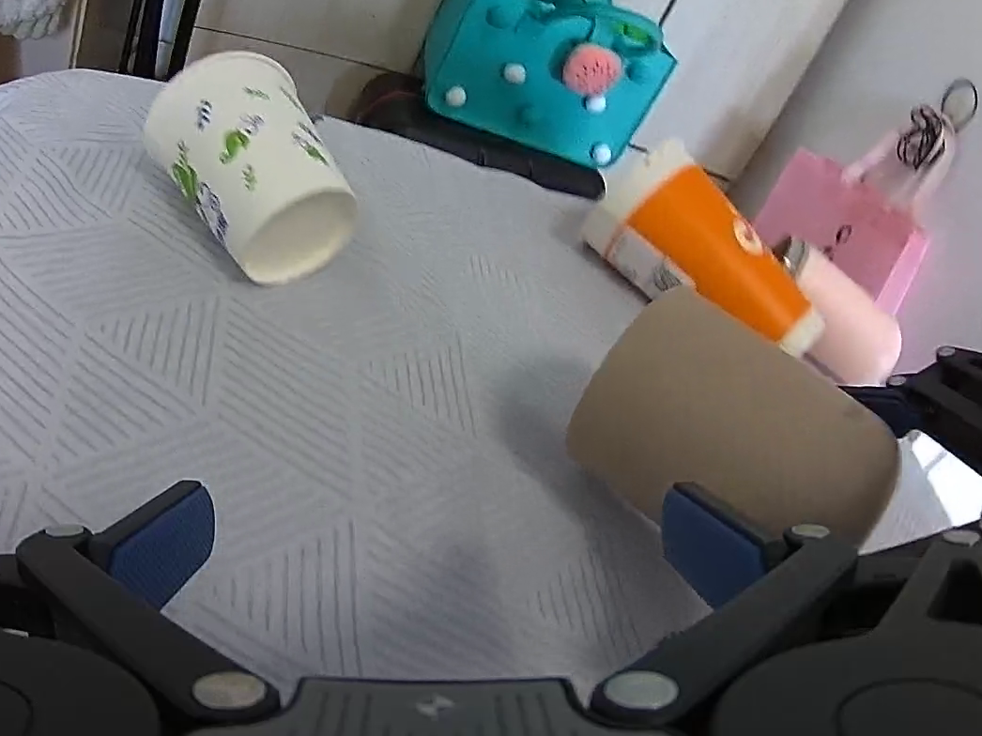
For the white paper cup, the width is 0.057 metres.
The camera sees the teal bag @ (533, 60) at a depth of 0.825 metres.
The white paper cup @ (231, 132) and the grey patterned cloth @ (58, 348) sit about 0.104 metres from each other.
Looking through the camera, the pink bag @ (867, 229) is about 0.908 metres away.
